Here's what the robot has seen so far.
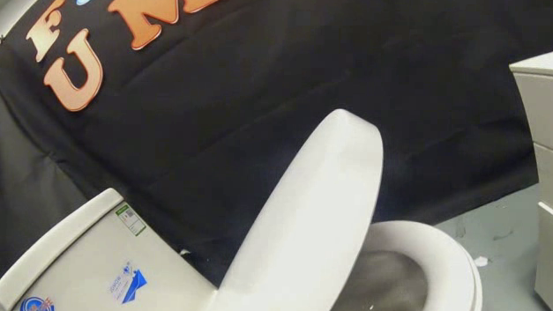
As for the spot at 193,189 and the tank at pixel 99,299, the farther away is the spot at 193,189.
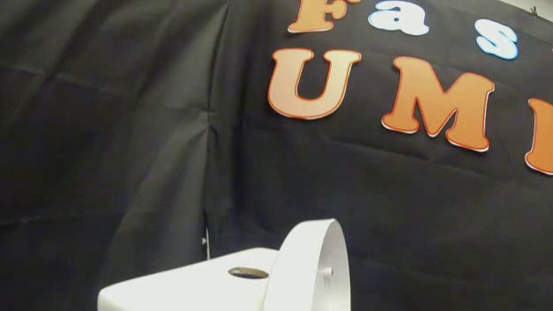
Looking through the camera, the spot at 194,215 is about 106.9 cm away.
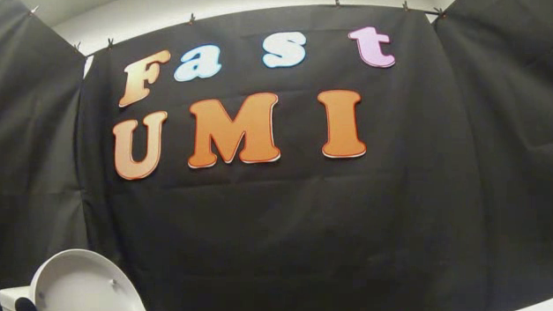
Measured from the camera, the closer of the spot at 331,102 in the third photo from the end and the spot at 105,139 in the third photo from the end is the spot at 331,102 in the third photo from the end.
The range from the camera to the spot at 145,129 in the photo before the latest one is 96.9 cm.
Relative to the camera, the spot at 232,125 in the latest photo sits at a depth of 125.3 cm.
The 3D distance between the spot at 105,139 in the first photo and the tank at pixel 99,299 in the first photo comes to 92.7 cm.
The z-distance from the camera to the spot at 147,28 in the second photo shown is 93.9 cm.
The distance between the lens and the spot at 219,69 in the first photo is 92.2 cm.
